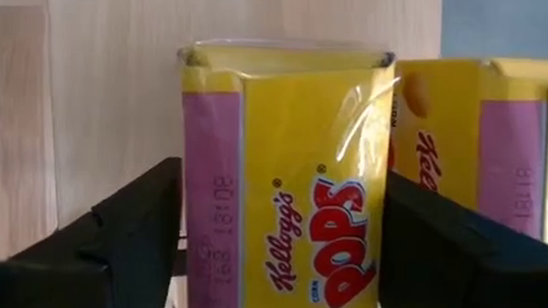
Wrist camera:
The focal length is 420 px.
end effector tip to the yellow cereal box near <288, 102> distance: 3.8 cm.
